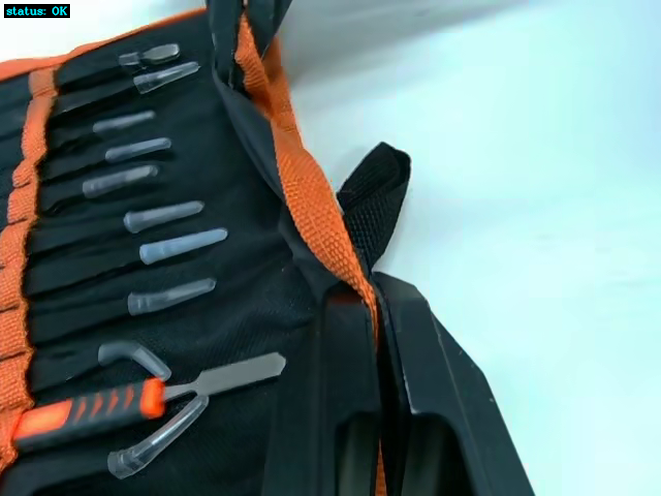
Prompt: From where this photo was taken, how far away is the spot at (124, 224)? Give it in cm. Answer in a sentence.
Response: Along the camera's viewing axis, the spot at (124, 224) is 13.9 centimetres out.

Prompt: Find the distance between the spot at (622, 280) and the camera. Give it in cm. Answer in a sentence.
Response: The camera is separated from the spot at (622, 280) by 10.9 centimetres.

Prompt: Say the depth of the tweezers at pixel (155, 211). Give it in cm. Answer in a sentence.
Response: The tweezers at pixel (155, 211) are at a depth of 14.0 centimetres.

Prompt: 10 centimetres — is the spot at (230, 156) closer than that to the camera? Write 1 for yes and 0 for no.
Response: 0

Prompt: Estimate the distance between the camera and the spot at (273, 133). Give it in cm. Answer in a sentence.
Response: The depth of the spot at (273, 133) is 13.0 centimetres.

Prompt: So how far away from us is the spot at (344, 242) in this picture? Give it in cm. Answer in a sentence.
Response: The distance from the camera to the spot at (344, 242) is 8.9 centimetres.

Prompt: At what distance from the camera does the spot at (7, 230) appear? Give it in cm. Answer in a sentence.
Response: The estimated depth of the spot at (7, 230) from the camera is 14.5 centimetres.

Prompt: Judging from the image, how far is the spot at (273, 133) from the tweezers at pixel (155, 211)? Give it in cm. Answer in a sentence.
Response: Between the spot at (273, 133) and the tweezers at pixel (155, 211), the distance is 5.0 centimetres.

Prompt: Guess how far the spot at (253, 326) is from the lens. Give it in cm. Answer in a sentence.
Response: The spot at (253, 326) has a depth from the camera of 10.9 centimetres.

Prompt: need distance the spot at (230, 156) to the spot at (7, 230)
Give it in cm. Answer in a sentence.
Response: The distance of the spot at (230, 156) from the spot at (7, 230) is about 8.5 centimetres.

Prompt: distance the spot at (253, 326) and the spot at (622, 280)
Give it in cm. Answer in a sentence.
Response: The actual distance between the spot at (253, 326) and the spot at (622, 280) is close to 10.0 centimetres.

